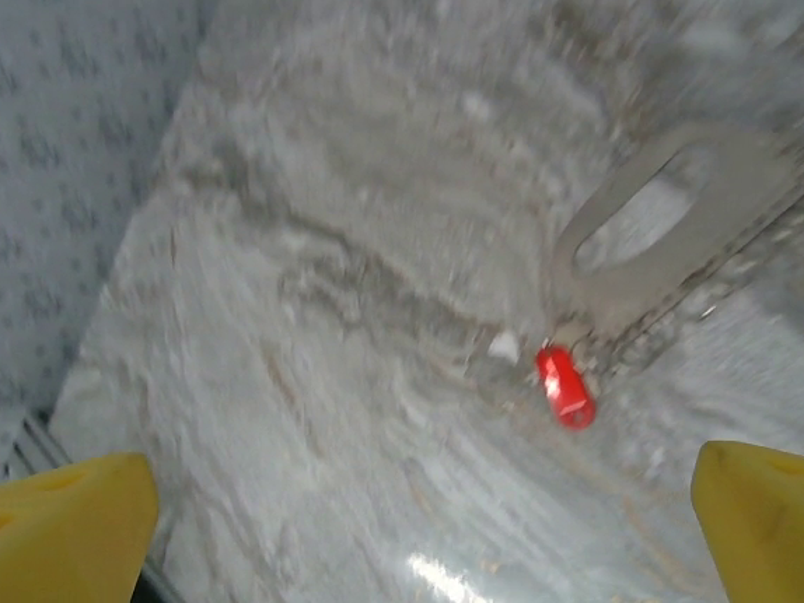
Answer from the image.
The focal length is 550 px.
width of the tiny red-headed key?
2.2 cm
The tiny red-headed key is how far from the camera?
30.7 cm
